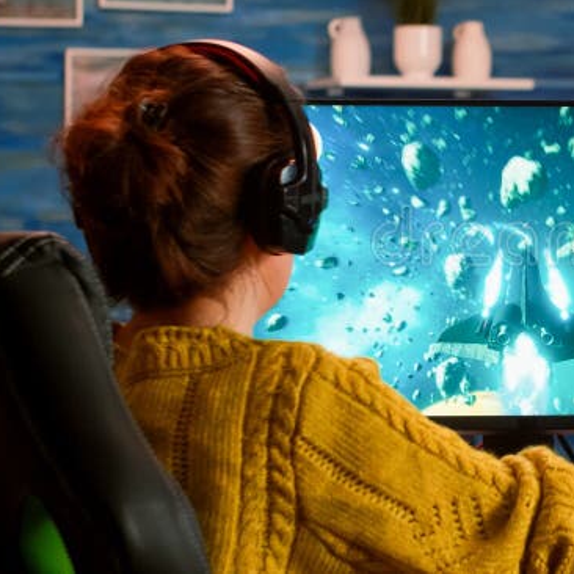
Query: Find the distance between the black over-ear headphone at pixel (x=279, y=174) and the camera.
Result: The camera is 86.6 inches from the black over-ear headphone at pixel (x=279, y=174).
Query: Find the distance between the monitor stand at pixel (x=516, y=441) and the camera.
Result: The camera is 108.4 inches from the monitor stand at pixel (x=516, y=441).
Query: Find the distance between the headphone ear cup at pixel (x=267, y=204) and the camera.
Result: The camera is 86.3 inches from the headphone ear cup at pixel (x=267, y=204).
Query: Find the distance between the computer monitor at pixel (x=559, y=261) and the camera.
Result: The camera is 107.6 inches from the computer monitor at pixel (x=559, y=261).
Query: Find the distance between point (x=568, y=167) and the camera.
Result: The camera is 108.0 inches from point (x=568, y=167).
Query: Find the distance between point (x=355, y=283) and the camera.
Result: The camera is 107.2 inches from point (x=355, y=283).
